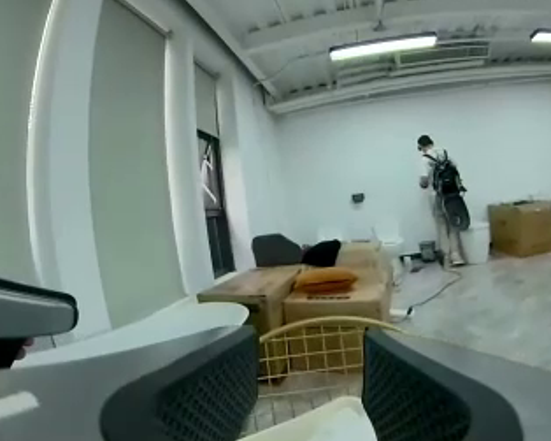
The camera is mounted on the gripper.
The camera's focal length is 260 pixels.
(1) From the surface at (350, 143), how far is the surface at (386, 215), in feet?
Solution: 3.8 feet
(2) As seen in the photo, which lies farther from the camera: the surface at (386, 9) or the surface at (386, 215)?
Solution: The surface at (386, 215)
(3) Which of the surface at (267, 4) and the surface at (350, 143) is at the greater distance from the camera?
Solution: The surface at (350, 143)
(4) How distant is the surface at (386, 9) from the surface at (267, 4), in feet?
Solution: 3.7 feet
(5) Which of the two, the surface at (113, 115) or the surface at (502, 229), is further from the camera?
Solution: The surface at (502, 229)
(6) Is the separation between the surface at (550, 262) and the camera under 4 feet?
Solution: No
